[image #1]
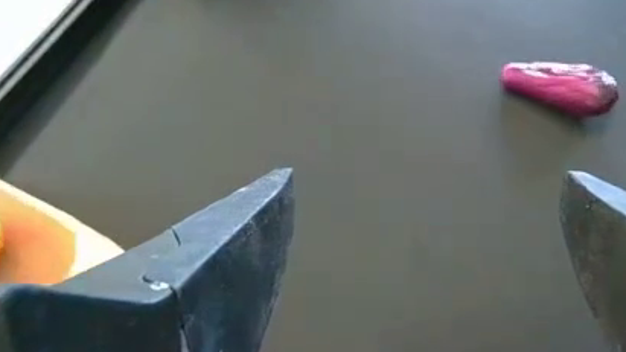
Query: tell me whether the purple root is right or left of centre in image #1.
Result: right
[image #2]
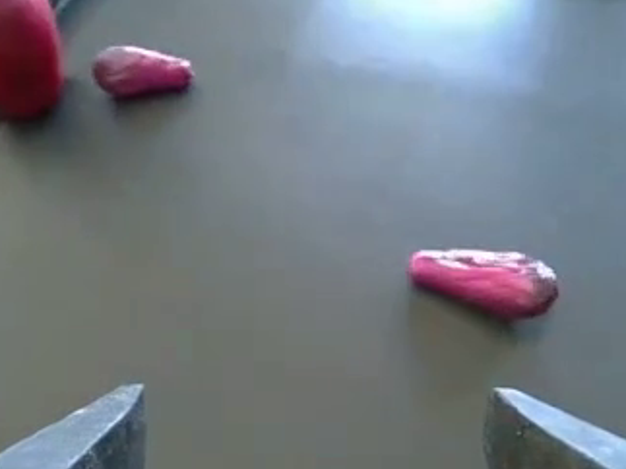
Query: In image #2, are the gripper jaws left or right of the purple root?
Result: left
